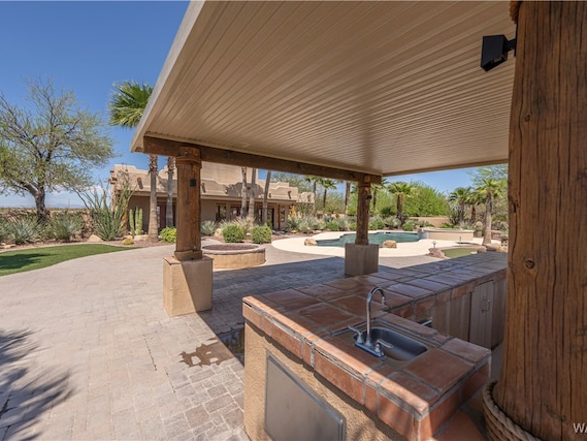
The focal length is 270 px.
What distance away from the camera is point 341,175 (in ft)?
24.9

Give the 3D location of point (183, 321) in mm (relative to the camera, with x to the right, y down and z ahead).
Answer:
(-1815, 1667, 4547)

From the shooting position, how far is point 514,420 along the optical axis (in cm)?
93

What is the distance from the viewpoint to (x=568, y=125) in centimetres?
80

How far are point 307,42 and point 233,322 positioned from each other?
4.03 metres

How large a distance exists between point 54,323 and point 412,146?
22.0 feet

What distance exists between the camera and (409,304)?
89.5 inches

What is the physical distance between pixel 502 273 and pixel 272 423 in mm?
3628

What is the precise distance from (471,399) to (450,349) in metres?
0.27

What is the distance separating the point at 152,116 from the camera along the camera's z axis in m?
3.56

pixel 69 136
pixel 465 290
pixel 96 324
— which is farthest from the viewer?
pixel 69 136

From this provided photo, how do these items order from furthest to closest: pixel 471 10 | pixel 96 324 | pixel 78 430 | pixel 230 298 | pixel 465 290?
pixel 230 298
pixel 96 324
pixel 465 290
pixel 78 430
pixel 471 10

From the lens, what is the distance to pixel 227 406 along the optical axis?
2.65 metres

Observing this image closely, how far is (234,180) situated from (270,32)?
20.1 m

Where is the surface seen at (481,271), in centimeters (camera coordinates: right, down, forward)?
(252, 68, 357)

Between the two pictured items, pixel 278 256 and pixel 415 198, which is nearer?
pixel 278 256

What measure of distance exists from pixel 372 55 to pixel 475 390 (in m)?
2.40

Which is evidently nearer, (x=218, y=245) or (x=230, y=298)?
(x=230, y=298)

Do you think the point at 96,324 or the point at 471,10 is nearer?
the point at 471,10

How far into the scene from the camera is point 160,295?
583cm

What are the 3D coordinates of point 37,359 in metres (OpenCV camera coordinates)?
(-3.11, 1.69, 3.40)

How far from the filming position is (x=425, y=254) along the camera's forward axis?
11835 mm

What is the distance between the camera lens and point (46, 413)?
101 inches
